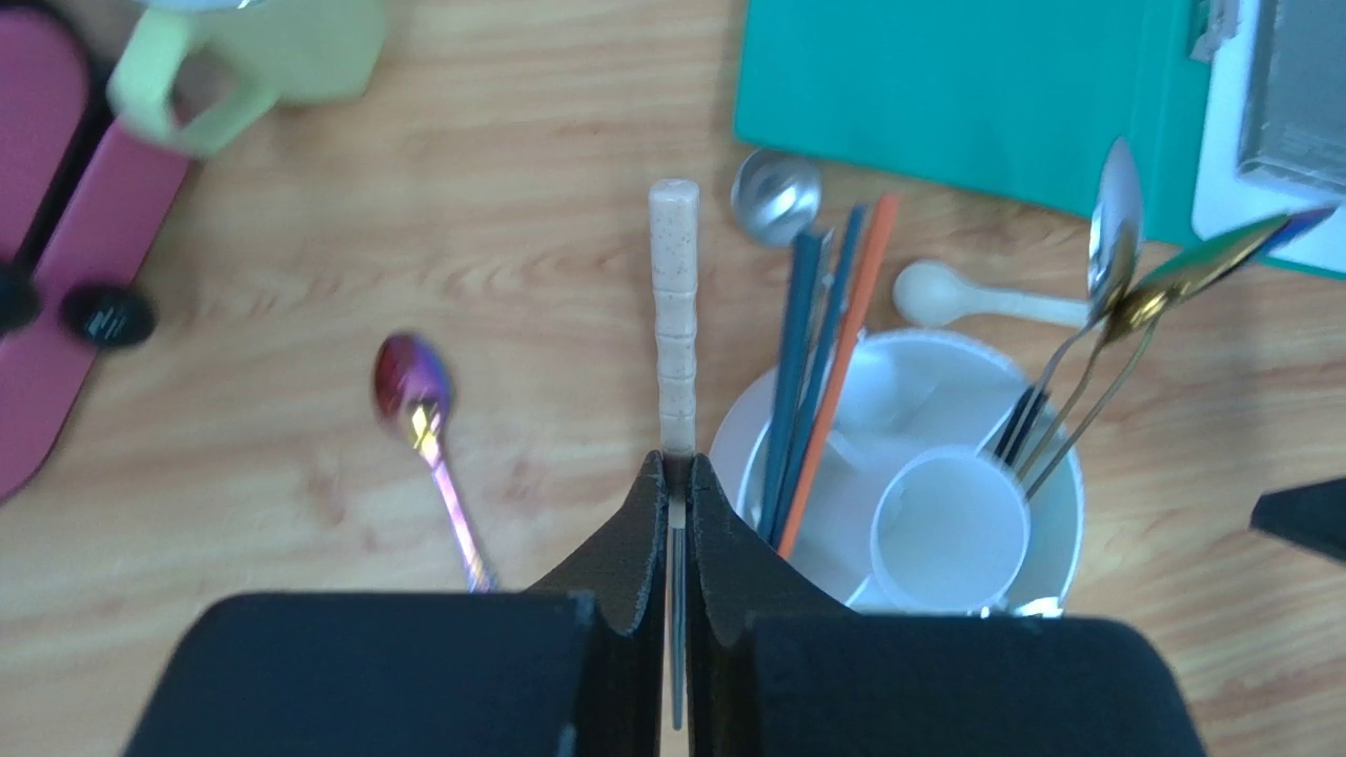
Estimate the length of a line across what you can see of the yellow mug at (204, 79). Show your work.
True size ≈ 10.4 cm
Edges: (110, 79), (369, 79)
Size in the image = 369 − 110 = 259 px
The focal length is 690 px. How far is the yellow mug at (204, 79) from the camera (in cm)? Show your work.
Distance from the camera = focal length × true size ÷ size in the image = 690 × 10.4 ÷ 259 = 27.7 cm
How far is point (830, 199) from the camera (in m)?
0.364
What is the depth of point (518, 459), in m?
0.339
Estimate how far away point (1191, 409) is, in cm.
40.2
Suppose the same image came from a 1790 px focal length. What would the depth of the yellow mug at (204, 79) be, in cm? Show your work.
Distance from the camera = focal length × true size ÷ size in the image = 1790 × 10.4 ÷ 259 = 71.9 cm
